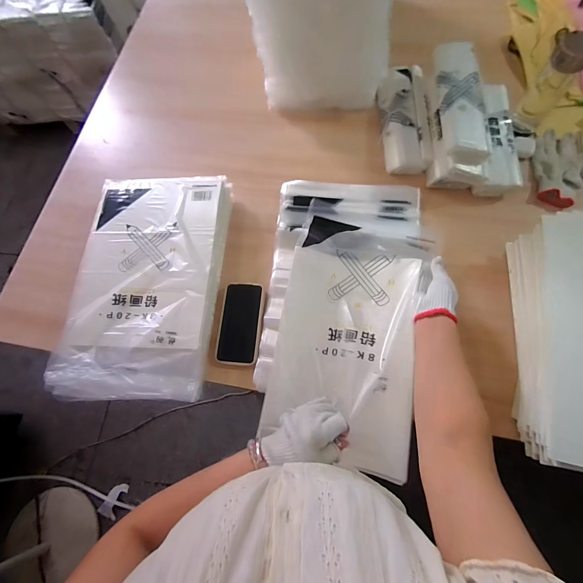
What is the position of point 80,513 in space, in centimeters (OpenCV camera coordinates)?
(-83.5, 88.0, 122.2)

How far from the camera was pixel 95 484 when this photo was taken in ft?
4.15

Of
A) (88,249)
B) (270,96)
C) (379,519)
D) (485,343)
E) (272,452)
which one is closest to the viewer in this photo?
(379,519)

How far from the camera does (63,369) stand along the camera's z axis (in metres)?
0.55

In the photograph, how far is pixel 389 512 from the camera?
11.02 inches

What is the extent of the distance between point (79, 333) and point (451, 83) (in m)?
0.89

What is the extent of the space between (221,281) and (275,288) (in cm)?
11.7

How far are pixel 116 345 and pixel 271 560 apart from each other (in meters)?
0.47

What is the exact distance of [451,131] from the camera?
0.61 meters

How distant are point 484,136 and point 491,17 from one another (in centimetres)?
55.3

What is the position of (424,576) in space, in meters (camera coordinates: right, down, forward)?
(0.095, 0.204, 0.221)

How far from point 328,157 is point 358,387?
56.7 cm

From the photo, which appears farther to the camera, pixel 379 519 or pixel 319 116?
pixel 319 116

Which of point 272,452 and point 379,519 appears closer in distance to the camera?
point 379,519

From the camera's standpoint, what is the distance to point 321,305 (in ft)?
1.87

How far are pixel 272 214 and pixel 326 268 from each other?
0.21 meters

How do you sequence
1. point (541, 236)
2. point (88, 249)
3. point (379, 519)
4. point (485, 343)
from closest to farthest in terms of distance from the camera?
point (379, 519) < point (541, 236) < point (485, 343) < point (88, 249)

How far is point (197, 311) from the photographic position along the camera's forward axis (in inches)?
23.09

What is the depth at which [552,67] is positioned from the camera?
1.925 ft

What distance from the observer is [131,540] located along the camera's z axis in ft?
1.13

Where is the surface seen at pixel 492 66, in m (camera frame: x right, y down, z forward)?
(0.529, -0.592, 0.811)

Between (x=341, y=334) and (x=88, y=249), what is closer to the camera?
(x=341, y=334)

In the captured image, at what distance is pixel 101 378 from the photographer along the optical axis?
0.53 metres
